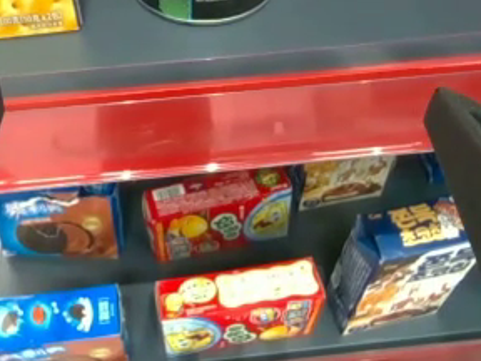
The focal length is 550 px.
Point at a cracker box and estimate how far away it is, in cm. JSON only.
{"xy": [246, 305], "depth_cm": 46.6}
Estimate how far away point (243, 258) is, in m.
0.564
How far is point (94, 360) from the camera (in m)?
0.481
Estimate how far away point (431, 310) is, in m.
0.506
